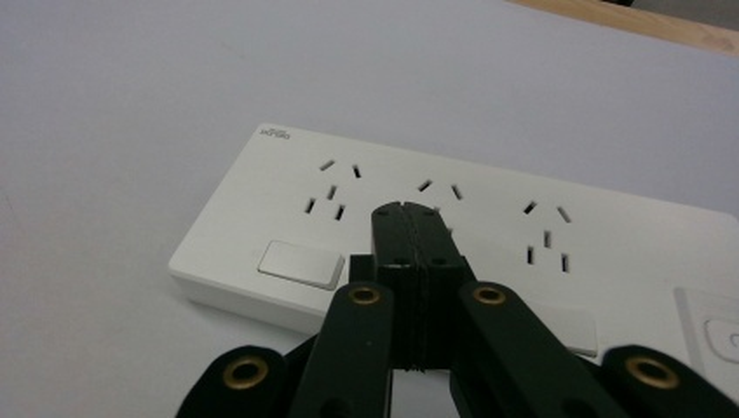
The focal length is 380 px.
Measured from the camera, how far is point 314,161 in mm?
169

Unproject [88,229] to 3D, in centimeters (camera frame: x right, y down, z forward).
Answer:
(-13.0, 0.9, 17.4)

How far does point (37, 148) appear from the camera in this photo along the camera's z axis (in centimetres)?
20.5

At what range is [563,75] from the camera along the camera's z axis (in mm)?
252

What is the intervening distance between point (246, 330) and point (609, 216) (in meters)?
0.15

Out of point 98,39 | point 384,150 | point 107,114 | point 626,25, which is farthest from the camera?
point 626,25

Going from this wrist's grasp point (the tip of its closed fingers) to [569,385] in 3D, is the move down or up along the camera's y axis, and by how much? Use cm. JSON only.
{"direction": "down", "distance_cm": 1.7}

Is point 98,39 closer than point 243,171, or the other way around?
point 243,171

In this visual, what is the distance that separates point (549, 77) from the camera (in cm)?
25.1

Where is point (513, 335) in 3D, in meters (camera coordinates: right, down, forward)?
(0.023, 0.020, 0.061)

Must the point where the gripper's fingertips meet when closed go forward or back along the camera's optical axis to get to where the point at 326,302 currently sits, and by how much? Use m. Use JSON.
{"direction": "forward", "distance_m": 0.018}

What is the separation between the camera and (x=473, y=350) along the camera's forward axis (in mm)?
67

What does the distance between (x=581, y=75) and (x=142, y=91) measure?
0.937 feet

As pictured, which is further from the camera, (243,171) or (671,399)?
(243,171)

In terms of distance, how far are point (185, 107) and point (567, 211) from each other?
0.702 feet

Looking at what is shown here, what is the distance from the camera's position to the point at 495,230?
5.84 inches

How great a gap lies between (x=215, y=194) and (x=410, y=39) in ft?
0.63

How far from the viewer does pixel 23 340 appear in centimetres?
14.3

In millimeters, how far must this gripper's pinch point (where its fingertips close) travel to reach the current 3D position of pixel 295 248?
47

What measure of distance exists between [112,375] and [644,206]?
0.22 meters

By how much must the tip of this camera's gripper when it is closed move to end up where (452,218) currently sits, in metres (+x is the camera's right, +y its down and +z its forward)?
(0.024, -0.003, 0.039)

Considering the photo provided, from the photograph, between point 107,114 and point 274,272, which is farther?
point 107,114

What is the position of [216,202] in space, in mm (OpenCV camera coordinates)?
(-62, -2, 155)

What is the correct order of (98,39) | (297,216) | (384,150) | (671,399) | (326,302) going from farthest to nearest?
(98,39)
(384,150)
(297,216)
(326,302)
(671,399)

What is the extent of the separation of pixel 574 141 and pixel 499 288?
0.17m

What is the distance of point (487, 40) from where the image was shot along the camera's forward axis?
27.8cm

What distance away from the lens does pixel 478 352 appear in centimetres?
6.4
